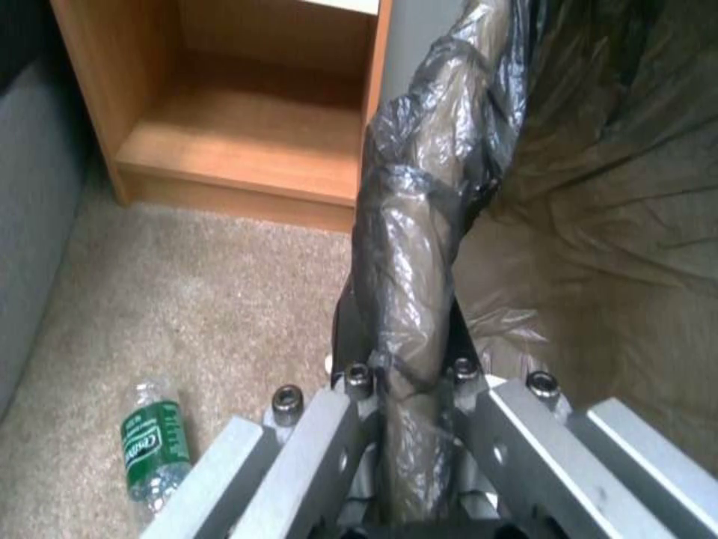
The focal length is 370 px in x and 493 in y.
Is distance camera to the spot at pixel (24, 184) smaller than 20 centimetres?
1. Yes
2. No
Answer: 2. No
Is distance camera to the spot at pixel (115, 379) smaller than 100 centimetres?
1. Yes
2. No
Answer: 1. Yes
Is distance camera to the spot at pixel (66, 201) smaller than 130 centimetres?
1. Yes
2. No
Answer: 1. Yes
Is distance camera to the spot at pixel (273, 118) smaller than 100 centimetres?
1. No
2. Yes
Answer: 2. Yes
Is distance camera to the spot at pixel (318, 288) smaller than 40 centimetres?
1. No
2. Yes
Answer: 1. No
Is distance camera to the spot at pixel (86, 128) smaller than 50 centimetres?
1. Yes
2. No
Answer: 2. No
